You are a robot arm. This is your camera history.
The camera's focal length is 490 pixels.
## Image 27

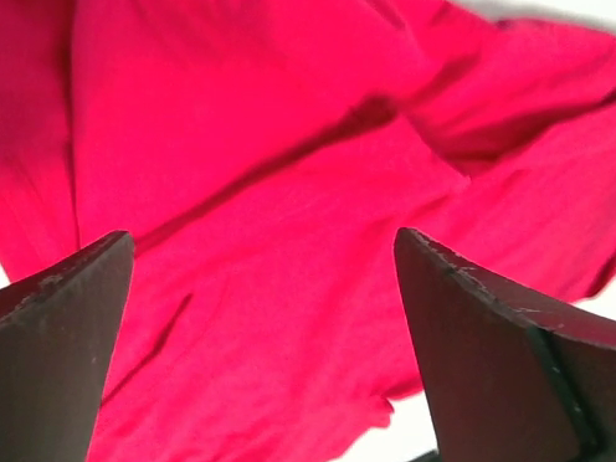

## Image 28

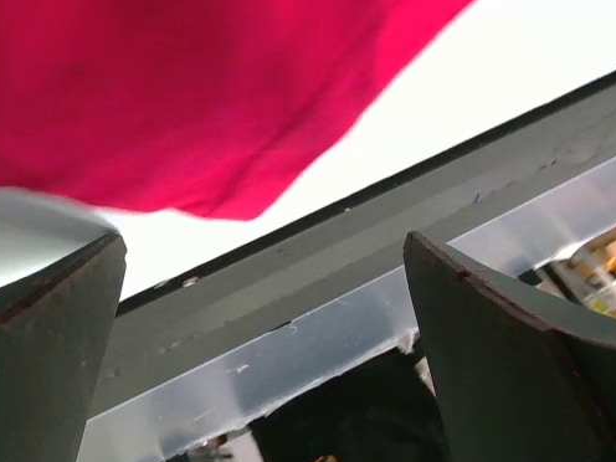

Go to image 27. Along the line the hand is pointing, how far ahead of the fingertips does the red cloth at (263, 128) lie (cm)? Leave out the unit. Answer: 5.5
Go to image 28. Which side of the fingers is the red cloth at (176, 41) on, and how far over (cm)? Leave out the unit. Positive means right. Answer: -1.6
